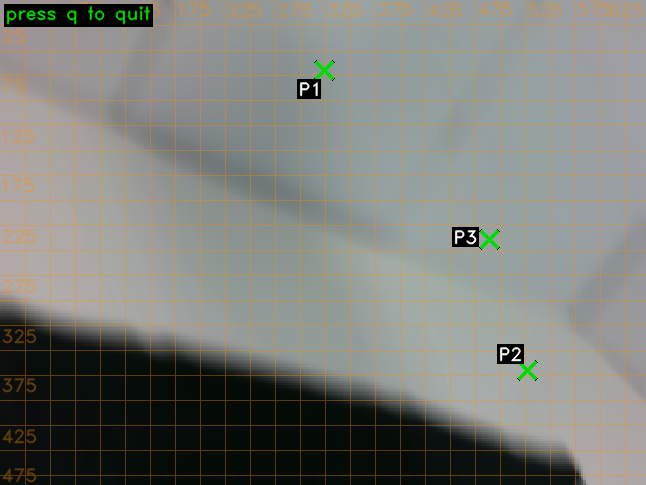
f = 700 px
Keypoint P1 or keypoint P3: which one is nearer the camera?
keypoint P1

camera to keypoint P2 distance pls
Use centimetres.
84.3

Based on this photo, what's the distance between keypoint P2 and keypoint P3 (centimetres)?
22.9

